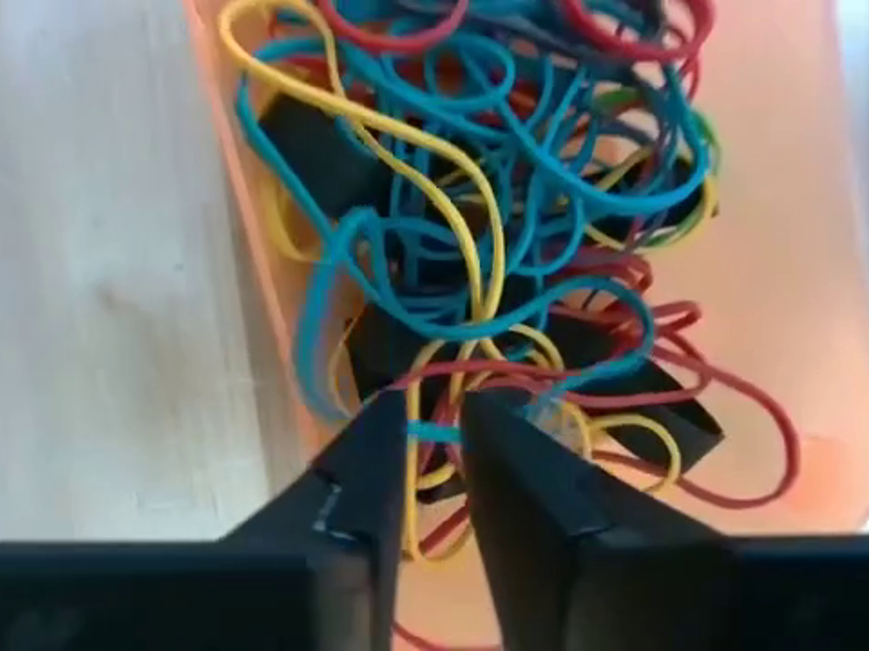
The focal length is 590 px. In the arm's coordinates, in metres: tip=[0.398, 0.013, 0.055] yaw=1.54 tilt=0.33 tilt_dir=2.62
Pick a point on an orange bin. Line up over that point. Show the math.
Orange bin: pixel (773, 270)
Where the gripper would land: (408, 385)
Gap right in the image ≈ 0.133 m
Gap up in the image ≈ 0.031 m
Image right, in the arm's axes = (cos(yaw), sin(yaw)) = (cos(1.54), sin(1.54)) = (0.031, 1.000)
Image up, in the arm's axes = (-sin(yaw), cos(yaw)) = (-1.000, 0.031)
Move = gap right * image right + gap up * image up = 0.133 * (0.031, 1.000) + 0.031 * (-1.000, 0.031) = (-0.027, 0.134) m
Target = tip + move = (0.398, 0.013) + (-0.027, 0.134) = (0.371, 0.147) m
Length of the move = sqrt((-0.027)^2 + 0.134^2) = 0.137 m
Lined up before the move (within 0.02 m)? 0.137 >= 0.02, so no
